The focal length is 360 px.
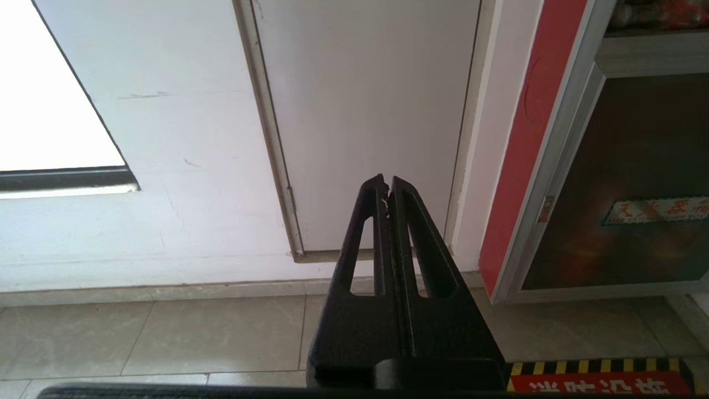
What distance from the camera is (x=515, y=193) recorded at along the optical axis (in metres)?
0.946

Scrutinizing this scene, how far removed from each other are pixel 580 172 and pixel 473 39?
39.7 centimetres

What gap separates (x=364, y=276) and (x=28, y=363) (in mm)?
1255

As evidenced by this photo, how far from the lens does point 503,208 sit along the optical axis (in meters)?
1.026

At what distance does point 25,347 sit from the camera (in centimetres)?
133.2

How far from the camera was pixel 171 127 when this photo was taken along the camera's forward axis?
96.1 centimetres

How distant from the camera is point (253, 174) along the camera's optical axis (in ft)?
3.489

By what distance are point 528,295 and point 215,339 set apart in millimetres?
1085

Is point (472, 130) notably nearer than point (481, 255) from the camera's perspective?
Yes

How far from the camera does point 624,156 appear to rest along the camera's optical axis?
2.632 ft

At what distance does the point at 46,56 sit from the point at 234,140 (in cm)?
49.2

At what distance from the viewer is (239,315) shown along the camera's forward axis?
4.455ft

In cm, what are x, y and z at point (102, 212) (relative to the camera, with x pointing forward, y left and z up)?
(116.9, 83.5, -3.4)

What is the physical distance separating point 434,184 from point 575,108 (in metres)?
0.469

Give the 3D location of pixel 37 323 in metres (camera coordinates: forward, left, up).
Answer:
(1.410, 1.266, -0.484)

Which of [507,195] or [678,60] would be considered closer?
[678,60]

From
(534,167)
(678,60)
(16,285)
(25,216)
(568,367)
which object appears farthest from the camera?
(16,285)

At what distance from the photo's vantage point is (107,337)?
1.336 m

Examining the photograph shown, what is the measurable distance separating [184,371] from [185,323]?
7.48 inches

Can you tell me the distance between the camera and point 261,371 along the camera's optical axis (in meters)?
1.194

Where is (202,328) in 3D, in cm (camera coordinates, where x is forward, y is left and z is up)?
(132.7, 57.2, -46.9)

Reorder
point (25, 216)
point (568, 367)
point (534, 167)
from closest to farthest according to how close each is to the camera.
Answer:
point (534, 167) < point (568, 367) < point (25, 216)

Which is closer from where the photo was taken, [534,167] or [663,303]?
[534,167]
